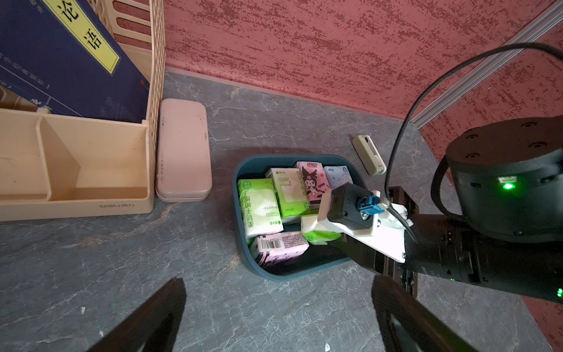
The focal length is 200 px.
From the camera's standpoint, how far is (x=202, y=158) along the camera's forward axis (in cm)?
29.6

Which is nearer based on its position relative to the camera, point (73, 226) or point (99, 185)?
point (73, 226)

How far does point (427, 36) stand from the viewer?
494 millimetres

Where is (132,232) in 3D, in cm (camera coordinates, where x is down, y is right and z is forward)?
(6.7, -18.1, 24.4)

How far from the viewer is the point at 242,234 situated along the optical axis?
23.3cm

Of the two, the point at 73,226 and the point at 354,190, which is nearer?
the point at 354,190

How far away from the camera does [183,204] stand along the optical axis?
283mm

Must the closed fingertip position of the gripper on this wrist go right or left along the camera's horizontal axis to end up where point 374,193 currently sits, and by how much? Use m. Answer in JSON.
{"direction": "right", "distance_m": 0.097}

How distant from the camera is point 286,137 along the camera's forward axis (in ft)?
1.425

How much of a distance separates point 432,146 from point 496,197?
2.513 feet

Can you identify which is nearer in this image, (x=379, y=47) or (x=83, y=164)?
(x=83, y=164)

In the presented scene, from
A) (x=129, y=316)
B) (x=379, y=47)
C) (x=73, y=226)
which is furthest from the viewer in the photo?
(x=379, y=47)

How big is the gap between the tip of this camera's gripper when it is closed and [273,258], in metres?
0.161

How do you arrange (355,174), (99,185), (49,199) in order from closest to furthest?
(49,199), (99,185), (355,174)

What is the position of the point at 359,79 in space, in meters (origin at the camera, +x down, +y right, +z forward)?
(-0.254, 0.228, 0.563)

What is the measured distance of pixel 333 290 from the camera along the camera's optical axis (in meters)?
0.314

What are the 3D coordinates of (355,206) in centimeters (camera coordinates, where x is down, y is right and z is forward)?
(2.9, 7.5, 19.5)

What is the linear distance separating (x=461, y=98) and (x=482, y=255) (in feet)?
2.441

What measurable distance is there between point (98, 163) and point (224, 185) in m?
0.159

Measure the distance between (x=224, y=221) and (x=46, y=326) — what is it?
0.188 meters

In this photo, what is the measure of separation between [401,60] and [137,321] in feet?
2.280

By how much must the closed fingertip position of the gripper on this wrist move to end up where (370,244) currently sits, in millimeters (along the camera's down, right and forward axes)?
(15, 91, 103)

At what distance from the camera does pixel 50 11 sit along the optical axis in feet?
0.627

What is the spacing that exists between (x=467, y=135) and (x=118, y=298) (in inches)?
14.42

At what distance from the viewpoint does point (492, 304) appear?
44.9cm

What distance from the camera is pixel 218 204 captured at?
0.996ft

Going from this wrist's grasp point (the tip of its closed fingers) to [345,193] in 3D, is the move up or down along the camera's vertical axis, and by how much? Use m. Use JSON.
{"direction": "up", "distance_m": 0.033}
